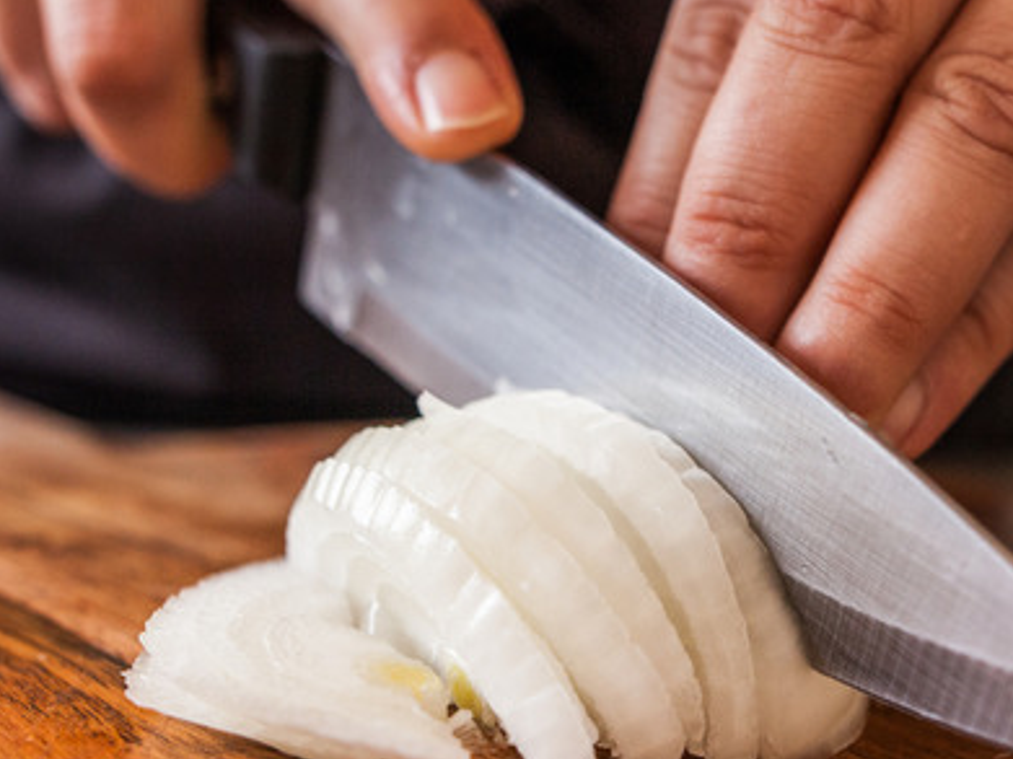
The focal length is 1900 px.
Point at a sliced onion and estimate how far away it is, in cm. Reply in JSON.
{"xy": [503, 610], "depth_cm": 25.6}
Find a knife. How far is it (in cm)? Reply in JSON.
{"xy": [685, 379], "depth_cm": 28.4}
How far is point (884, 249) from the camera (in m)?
0.280
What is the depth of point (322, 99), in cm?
37.3
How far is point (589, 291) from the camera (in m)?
0.300
